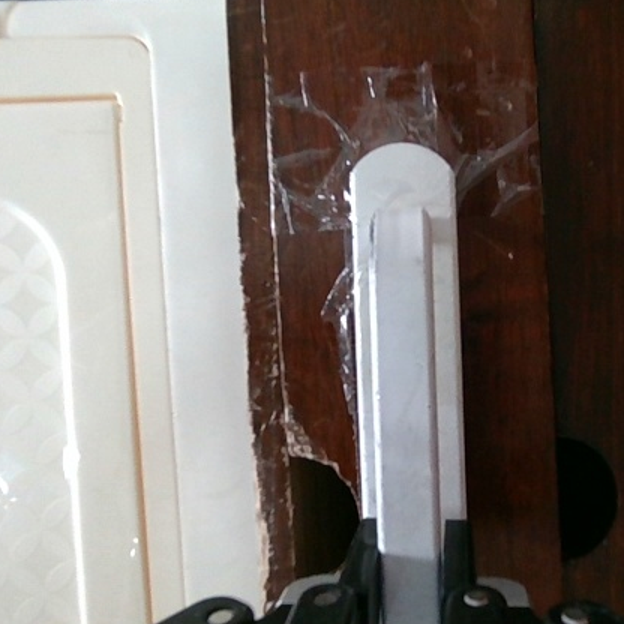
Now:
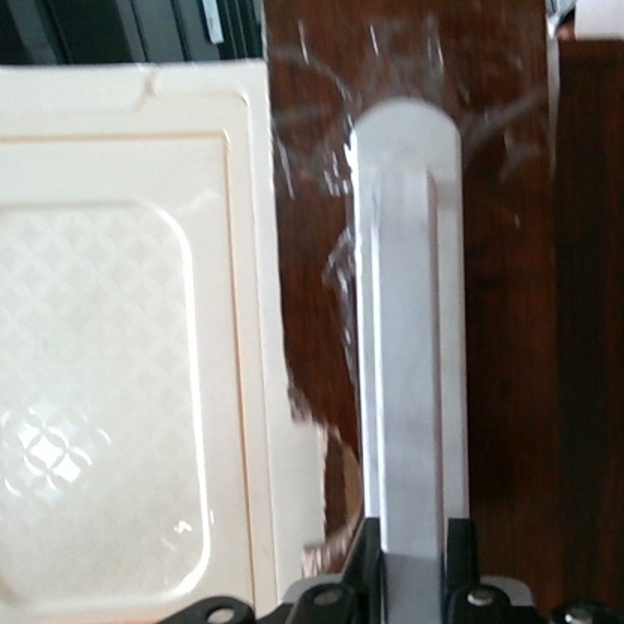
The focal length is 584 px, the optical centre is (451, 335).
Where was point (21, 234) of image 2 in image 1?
out of view
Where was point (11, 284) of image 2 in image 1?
out of view
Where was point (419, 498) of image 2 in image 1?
moved
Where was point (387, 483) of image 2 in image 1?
moved
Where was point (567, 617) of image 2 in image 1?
on the gripper
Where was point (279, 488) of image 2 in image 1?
hidden
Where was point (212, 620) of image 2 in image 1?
on the gripper
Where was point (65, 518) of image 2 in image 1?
out of view
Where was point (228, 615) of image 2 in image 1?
on the gripper
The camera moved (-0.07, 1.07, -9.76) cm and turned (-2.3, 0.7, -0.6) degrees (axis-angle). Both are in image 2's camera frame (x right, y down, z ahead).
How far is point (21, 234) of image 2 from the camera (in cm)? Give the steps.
Match in image 1: out of view, so can't triangulate
Depth by eye ≈ 28.0 cm
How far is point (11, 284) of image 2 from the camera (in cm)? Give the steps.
Match in image 1: out of view, so can't triangulate
Depth by eye ≈ 28.2 cm
